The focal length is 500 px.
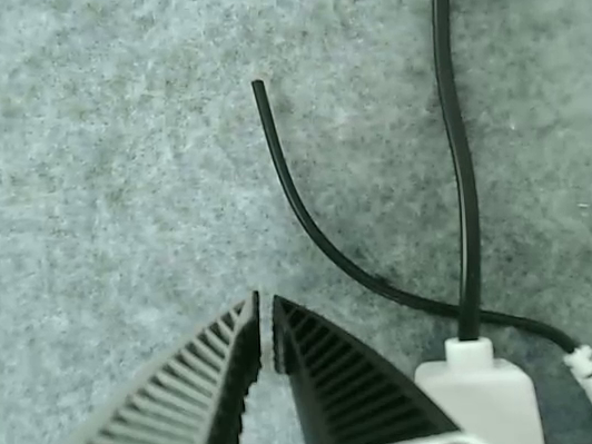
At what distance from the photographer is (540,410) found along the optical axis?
13.1 cm

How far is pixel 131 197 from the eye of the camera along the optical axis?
14.8 centimetres

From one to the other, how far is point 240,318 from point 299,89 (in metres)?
0.068

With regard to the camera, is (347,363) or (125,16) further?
(125,16)

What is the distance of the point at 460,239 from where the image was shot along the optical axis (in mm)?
134

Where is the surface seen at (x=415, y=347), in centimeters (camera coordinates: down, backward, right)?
(3.4, -13.6, 3.2)

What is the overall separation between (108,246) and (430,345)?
95mm

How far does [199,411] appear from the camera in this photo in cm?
8.7

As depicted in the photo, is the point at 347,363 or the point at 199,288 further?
the point at 199,288

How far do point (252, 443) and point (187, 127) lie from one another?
90mm

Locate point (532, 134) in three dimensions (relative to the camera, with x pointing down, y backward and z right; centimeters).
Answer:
(-2.4, -13.6, 6.4)

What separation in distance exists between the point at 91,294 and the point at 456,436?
0.109 m

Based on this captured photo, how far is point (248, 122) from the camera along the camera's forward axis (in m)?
0.145

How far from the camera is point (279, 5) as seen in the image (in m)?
0.146

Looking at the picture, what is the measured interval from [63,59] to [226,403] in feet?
0.381

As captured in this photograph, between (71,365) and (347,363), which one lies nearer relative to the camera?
(347,363)

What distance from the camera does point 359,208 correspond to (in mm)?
140

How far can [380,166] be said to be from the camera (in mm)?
140

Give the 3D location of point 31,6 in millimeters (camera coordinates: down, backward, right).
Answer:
(-65, -154, -79)

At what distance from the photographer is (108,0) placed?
0.152 m

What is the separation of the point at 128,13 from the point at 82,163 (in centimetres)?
4.6
